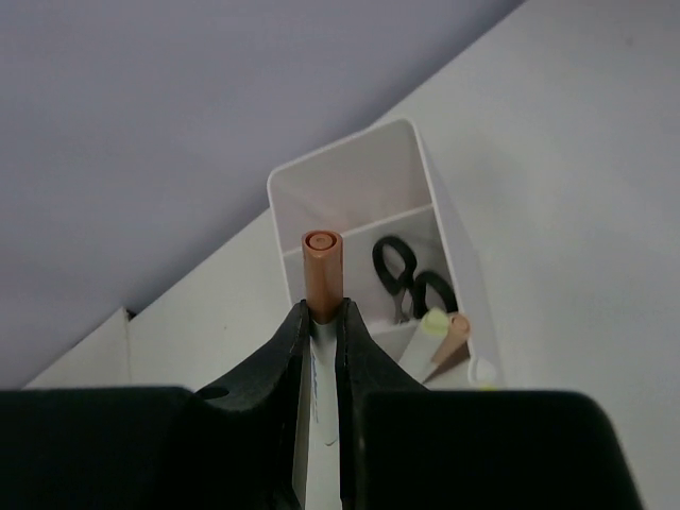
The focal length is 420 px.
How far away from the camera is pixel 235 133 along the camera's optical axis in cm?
41.9

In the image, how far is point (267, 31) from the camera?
369 mm

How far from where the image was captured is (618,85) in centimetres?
31.0

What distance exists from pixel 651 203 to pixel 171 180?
405mm

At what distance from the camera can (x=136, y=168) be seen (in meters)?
0.403

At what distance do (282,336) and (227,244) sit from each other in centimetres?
36.8

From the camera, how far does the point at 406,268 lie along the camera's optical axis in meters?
0.213

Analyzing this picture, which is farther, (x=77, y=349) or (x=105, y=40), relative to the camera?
(x=77, y=349)

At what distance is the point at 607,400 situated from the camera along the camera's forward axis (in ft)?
0.726

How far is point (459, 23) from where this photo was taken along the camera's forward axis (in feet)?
1.428

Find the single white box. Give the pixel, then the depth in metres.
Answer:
[356, 181], 0.253 metres

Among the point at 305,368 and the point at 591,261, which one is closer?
the point at 305,368

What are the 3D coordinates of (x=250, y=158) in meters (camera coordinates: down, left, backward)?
(-0.105, 0.097, -0.444)

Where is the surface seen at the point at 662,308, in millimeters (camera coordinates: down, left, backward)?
(28, -177, -229)

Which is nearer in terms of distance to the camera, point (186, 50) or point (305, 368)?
point (305, 368)

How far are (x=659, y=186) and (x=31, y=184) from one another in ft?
1.621

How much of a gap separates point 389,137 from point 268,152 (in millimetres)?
249

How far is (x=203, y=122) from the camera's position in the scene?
40.0 centimetres
